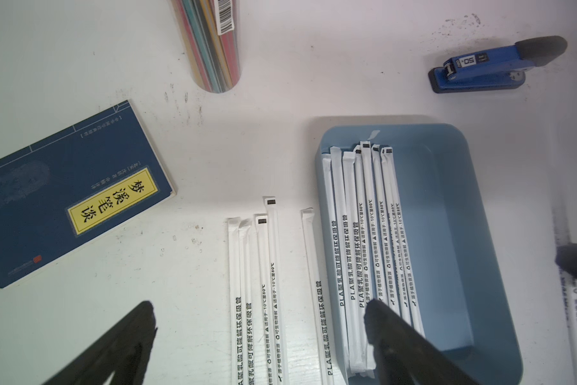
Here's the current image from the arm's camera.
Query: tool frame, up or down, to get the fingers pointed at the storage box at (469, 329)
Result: down
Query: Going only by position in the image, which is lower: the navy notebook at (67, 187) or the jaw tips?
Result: the jaw tips
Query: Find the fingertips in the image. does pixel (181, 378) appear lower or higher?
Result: lower
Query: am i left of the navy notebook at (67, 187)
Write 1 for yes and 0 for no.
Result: 0
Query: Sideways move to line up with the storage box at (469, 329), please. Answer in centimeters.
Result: 24.0 centimeters right
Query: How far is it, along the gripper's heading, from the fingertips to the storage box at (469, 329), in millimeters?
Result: 94 millimeters
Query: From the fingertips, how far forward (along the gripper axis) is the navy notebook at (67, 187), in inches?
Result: 6.0 inches
